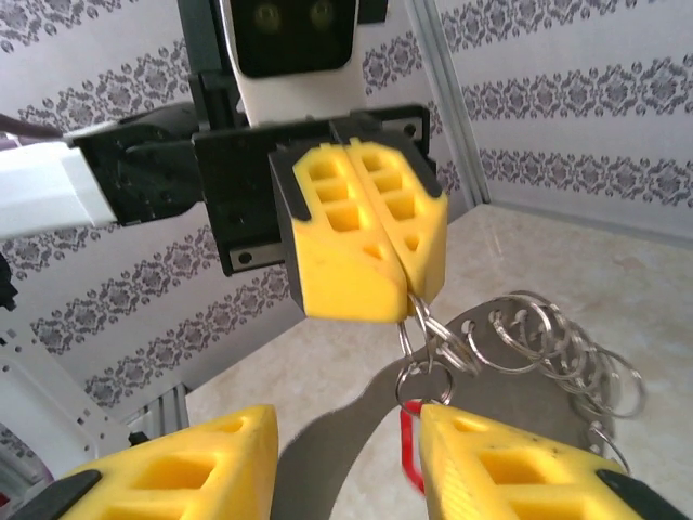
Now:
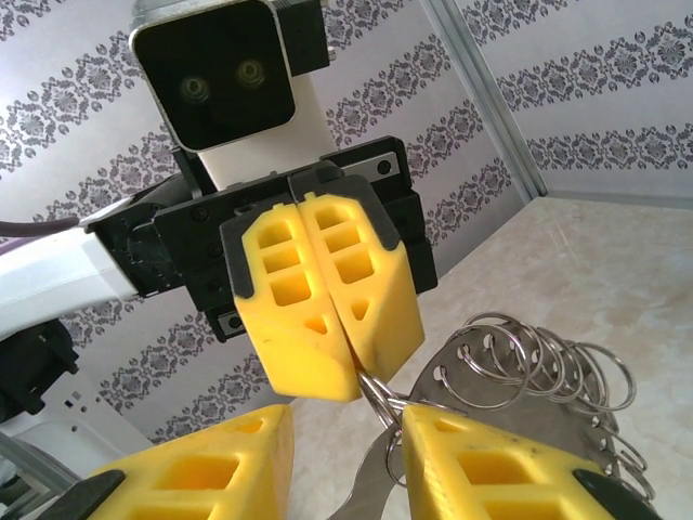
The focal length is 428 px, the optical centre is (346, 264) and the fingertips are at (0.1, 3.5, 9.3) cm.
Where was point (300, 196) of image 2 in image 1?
[345, 139]
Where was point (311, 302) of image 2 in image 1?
[366, 232]
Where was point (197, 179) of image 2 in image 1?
[209, 112]
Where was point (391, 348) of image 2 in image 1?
[431, 279]
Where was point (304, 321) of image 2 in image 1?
[362, 246]
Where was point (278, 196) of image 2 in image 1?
[319, 138]
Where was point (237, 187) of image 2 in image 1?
[274, 124]
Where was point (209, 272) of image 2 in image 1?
[234, 202]
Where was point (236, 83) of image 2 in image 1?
[308, 19]
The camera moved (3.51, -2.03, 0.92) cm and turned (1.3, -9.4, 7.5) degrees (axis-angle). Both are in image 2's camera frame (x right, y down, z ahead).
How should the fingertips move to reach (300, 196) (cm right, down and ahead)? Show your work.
Same point in image 1: (345, 139)
Lens distortion: small
Without the rotation = (345, 139) rotated by (-1.3, 9.4, -7.5) degrees = (400, 145)
Disparity in x = 400 - 300 = 100 px
Pixels from centre = 400 - 346 = 54 px
Depth = (focal length * move right - pixels from centre * move ahead) / disparity = (428 * 3.51 - 54 * 0.92) / 100 = (1502.28 - 49.68) / 100 = 1452.6 / 100 = 14.5 cm
Right of the camera = (x - centre x) * depth / focal length = (300 - 346) * 14.5 / 428 = -1.6 cm
Down from the camera = (y - centre y) * depth / focal length = (196 - 264) * 14.5 / 428 = -2.3 cm
Offset = (right, down, depth) - fingertips = (-1.6, -2.3, 14.5) - (0.1, 3.5, 9.3) = (-1.7, -5.8, 5.2) cm
Is that point where the fingertips would close? no
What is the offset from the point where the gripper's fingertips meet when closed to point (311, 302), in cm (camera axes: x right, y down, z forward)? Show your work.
Same point in image 1: (366, 232)
Lens distortion: small
Without the rotation = (366, 232) rotated by (-1.3, 9.4, -7.5) degrees = (433, 234)
Disparity in x = 433 - 311 = 122 px
Pixels from centre = 433 - 346 = 87 px
Depth = (focal length * move right - pixels from centre * move ahead) / disparity = (428 * 3.51 - 87 * 0.92) / 122 = (1502.28 - 80.04) / 122 = 1422.24 / 122 = 11.7 cm
Right of the camera = (x - centre x) * depth / focal length = (311 - 346) * 11.7 / 428 = -1.0 cm
Down from the camera = (y - centre y) * depth / focal length = (302 - 264) * 11.7 / 428 = 1.0 cm
Offset = (right, down, depth) - fingertips = (-1.0, 1.0, 11.7) - (0.1, 3.5, 9.3) = (-1.1, -2.5, 2.4) cm
Is that point where the fingertips would close? no
